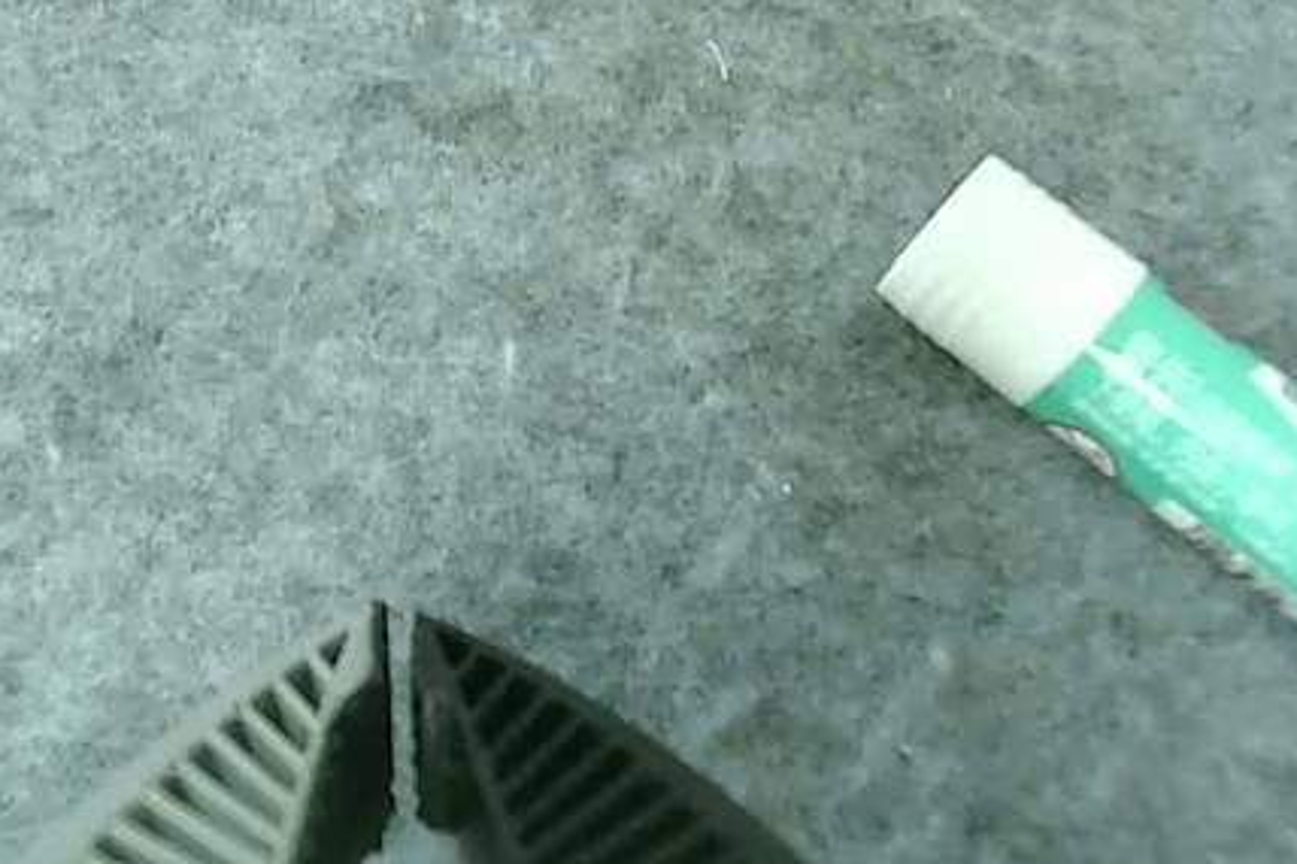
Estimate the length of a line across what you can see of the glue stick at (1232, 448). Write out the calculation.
Real size ~ 1.9 cm
Edge pixels: (1171, 527), (1287, 379)
Size in pixels = sqrt((1287 - 1171)**2 + (527 - 379)**2) = 188 px
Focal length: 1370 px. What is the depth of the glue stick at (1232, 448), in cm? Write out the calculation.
Distance from the camera = focal length * real size / size in pixels = 1370 * 1.9 / 188 = 13.8 cm
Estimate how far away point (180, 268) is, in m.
0.165
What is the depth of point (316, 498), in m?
0.157
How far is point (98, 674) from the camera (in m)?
0.151
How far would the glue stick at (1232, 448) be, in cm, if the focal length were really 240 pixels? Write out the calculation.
Distance from the camera = focal length * real size / size in pixels = 240 * 1.9 / 188 = 2.4 cm
